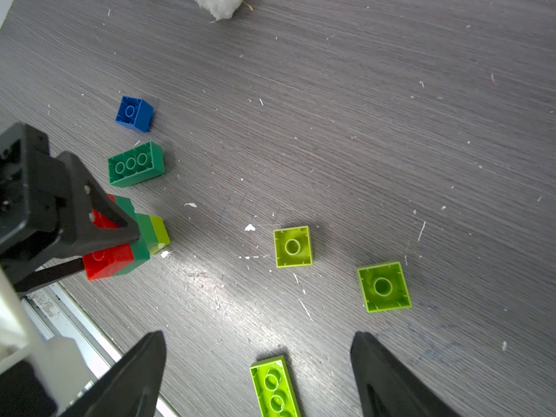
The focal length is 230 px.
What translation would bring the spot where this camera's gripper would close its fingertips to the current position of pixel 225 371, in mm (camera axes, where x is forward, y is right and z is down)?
(133, -47, 100)

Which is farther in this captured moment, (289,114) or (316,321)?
(289,114)

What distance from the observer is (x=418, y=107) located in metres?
0.218

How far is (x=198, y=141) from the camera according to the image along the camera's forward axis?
267 mm

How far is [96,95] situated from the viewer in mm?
317

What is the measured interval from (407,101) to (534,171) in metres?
0.106

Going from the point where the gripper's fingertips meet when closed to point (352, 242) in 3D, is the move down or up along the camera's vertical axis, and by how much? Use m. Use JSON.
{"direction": "up", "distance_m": 0.022}

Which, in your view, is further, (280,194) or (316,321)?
(280,194)

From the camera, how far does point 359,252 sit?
0.214m

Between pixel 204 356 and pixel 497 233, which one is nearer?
pixel 497 233

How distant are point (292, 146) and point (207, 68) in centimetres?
14.4

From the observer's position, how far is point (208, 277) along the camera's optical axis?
24.4 cm

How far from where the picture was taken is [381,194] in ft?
0.708

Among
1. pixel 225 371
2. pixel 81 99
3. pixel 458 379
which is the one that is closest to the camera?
pixel 458 379

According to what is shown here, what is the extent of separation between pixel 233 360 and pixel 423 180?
235 mm

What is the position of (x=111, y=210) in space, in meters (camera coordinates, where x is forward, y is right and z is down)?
(0.181, -0.136, 0.002)

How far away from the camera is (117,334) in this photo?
262mm

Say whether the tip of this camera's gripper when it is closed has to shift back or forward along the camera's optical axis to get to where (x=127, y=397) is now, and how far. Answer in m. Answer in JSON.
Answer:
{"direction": "back", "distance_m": 0.026}

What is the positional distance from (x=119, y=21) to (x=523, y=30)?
0.461 meters

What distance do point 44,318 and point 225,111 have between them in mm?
350

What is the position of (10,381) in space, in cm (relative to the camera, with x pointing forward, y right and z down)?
(9.3, -11.6, 7.0)

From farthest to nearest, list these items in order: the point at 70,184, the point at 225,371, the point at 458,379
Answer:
the point at 225,371
the point at 458,379
the point at 70,184

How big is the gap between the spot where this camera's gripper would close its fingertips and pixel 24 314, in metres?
0.121

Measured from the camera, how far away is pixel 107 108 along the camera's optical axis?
1.012 ft

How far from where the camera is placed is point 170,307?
250 mm

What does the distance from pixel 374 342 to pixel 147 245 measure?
0.213 metres

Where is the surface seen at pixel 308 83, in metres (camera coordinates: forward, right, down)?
(0.245, 0.030, -0.120)
